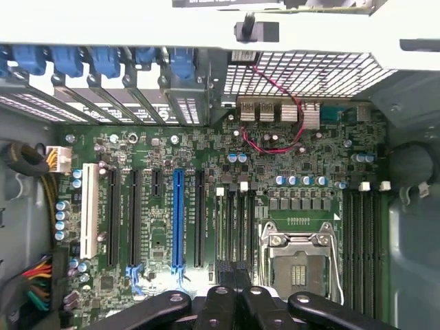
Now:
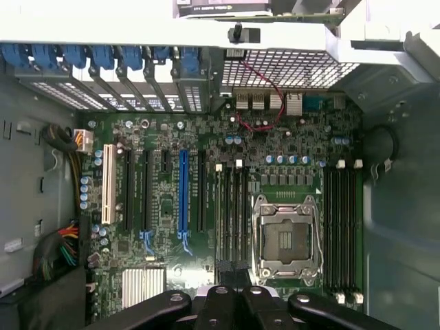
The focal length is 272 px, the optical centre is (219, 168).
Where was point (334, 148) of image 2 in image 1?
[355, 167]
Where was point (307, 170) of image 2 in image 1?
[324, 192]
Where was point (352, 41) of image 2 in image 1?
[401, 40]
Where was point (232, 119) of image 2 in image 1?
[236, 132]
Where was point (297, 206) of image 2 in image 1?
[312, 235]
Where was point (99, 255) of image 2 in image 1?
[78, 293]
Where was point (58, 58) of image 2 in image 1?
[9, 63]
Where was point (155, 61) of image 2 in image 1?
[138, 66]
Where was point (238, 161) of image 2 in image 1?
[243, 183]
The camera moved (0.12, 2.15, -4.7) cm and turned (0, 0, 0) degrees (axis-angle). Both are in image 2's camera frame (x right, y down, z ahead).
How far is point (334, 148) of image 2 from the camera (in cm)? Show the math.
Match in image 1: (355, 167)
Lens distortion: small
Corrected for the turn = (355, 167) rotated by (0, 0, 0) degrees = (355, 167)
Disparity in x = 355 - 334 = 21 px
Pixels from centre = 355 - 219 = 136 px
Depth = (focal length * move right - pixels from centre * move ahead) / disparity = (272 * 0.12 - 136 * (-4.7)) / 21 = (32.64 - (-639.2)) / 21 = 671.84 / 21 = 32.0 cm
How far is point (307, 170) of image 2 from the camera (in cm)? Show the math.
Match in image 1: (324, 192)
Lens distortion: small
Corrected for the turn = (324, 192) rotated by (0, 0, 0) degrees = (324, 192)
Disparity in y = 192 - 170 = 22 px
Pixels from centre = 192 - 168 = 24 px
Depth = (focal length * move down - pixels from centre * move ahead) / disparity = (272 * 2.15 - 24 * (-4.7)) / 22 = (584.8 - (-112.8)) / 22 = 697.6 / 22 = 31.7 cm
